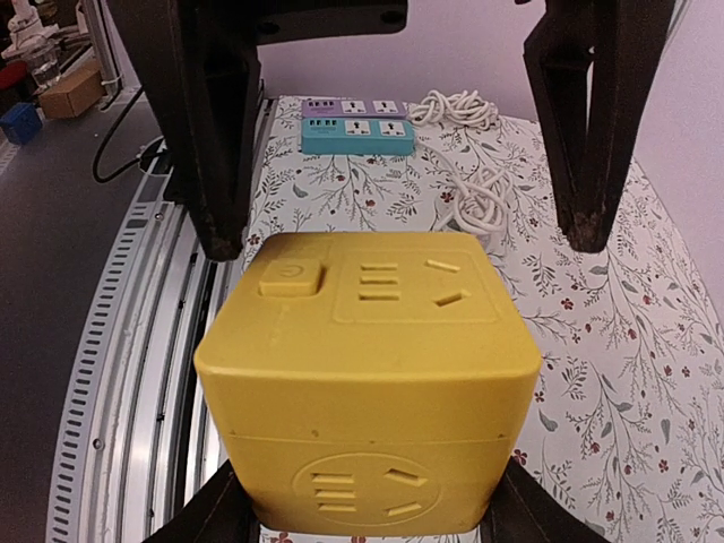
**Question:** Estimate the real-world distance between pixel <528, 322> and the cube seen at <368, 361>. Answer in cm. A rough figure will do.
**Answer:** 39

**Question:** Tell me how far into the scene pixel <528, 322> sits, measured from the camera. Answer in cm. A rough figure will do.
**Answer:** 40

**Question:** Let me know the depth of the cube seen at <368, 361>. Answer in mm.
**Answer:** 59

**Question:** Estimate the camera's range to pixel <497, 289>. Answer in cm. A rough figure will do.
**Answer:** 8

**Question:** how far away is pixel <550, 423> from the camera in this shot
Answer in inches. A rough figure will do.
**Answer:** 13

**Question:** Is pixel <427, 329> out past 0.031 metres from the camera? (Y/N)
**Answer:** Y

